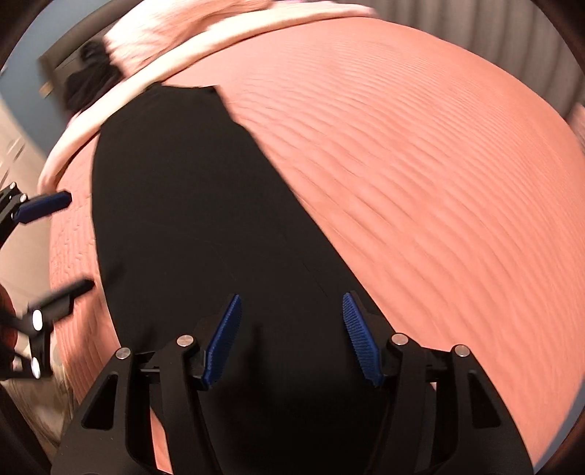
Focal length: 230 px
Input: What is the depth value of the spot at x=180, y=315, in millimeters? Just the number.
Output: 143
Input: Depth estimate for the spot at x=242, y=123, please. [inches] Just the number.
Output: 9.2
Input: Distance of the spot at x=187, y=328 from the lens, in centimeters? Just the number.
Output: 13.7
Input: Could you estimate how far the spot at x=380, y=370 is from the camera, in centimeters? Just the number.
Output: 6.3
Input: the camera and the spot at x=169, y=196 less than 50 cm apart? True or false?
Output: true
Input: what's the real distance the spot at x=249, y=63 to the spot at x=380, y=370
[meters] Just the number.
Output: 0.479
